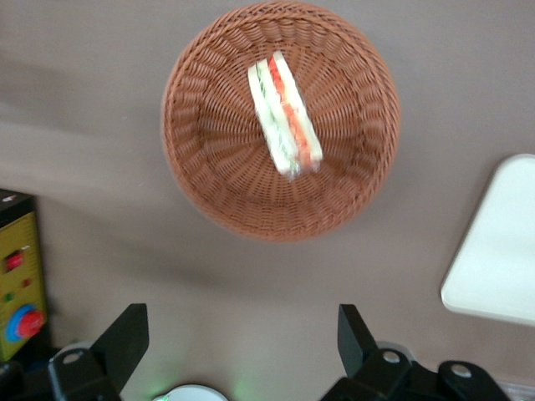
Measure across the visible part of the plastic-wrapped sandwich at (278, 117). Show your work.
Physical span ≈ 5.1 cm
Edge pixels: (261, 124), (304, 107)
Apparent span = √((304 - 261)² + (124 - 107)²) = 46 px
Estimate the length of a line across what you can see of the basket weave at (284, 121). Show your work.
Physical span ≈ 28.6 cm
Edge pixels: (163, 121), (398, 121)
Apparent span = 398 - 163 = 235 px
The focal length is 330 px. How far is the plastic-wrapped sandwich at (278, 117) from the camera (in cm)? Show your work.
Depth = focal length · physical span / apparent span = 330 · 5.1 / 46 = 36.6 cm
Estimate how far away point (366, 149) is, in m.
0.427
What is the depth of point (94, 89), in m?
0.442
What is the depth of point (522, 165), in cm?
44.3
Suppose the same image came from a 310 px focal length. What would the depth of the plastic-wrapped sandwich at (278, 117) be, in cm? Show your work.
Depth = focal length · physical span / apparent span = 310 · 5.1 / 46 = 34.4 cm
